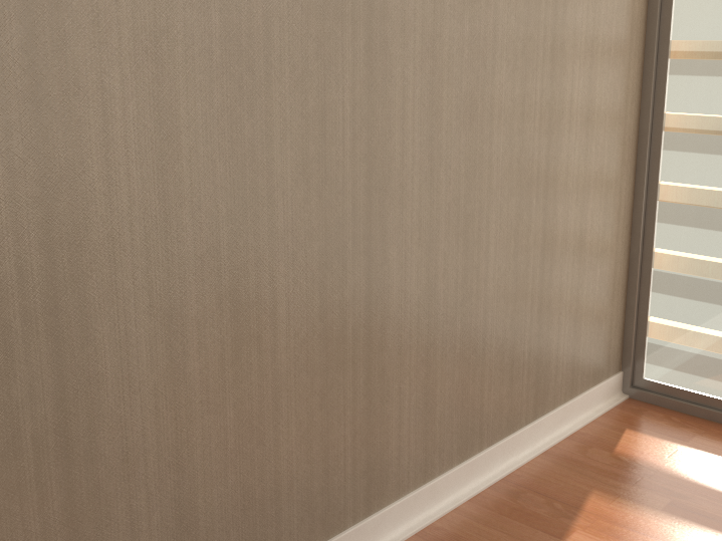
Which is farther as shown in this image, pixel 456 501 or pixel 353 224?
pixel 456 501

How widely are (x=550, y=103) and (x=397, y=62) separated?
0.89 m

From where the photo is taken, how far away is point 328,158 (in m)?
2.46

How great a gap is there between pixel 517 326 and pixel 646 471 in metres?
0.76

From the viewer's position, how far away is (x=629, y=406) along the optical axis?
402 centimetres

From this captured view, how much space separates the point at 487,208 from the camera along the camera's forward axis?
3.07 metres

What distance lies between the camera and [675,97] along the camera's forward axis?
3.72 metres

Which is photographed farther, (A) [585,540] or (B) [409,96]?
(A) [585,540]

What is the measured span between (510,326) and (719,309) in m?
1.07

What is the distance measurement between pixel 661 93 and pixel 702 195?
1.54 feet

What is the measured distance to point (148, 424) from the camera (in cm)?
216

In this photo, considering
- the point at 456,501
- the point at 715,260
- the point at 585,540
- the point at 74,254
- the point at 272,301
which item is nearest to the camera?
the point at 74,254

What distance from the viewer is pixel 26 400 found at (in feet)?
6.30

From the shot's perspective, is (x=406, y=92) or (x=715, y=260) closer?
(x=406, y=92)

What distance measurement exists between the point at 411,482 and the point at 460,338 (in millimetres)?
514

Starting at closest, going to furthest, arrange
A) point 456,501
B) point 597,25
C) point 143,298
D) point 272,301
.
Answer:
1. point 143,298
2. point 272,301
3. point 456,501
4. point 597,25

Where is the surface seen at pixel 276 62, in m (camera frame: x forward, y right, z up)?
(2.26, -0.21, 0.53)

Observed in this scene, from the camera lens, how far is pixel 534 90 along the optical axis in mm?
3170

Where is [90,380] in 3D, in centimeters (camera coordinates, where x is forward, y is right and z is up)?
(203, -60, -25)

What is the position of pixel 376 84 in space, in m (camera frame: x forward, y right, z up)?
(2.55, 0.04, 0.53)

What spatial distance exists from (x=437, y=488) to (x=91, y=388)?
1.48 m

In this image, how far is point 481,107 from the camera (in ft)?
9.67

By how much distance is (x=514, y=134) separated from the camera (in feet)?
10.2
